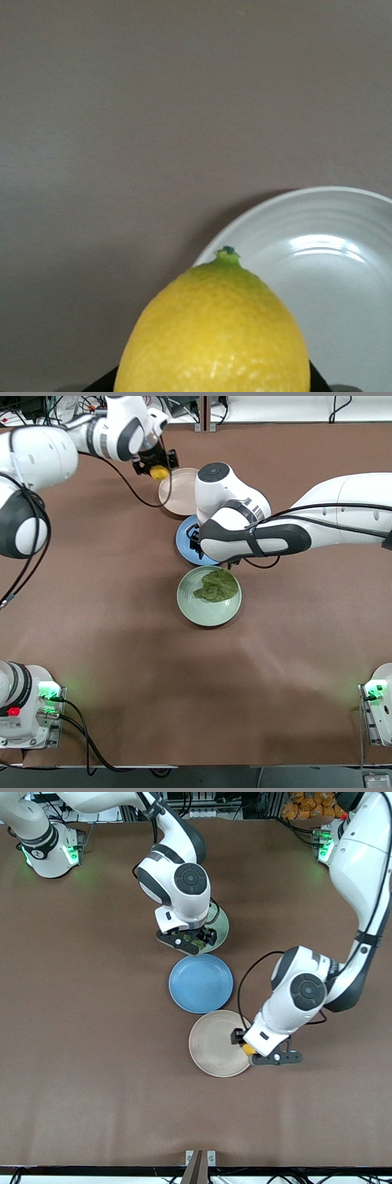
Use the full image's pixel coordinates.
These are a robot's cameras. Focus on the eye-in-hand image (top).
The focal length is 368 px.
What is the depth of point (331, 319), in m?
0.245
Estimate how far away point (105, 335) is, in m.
0.229
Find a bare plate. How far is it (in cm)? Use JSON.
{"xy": [365, 292], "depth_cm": 24.8}
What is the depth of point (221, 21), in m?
0.228
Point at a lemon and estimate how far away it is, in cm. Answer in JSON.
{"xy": [212, 359], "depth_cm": 9.7}
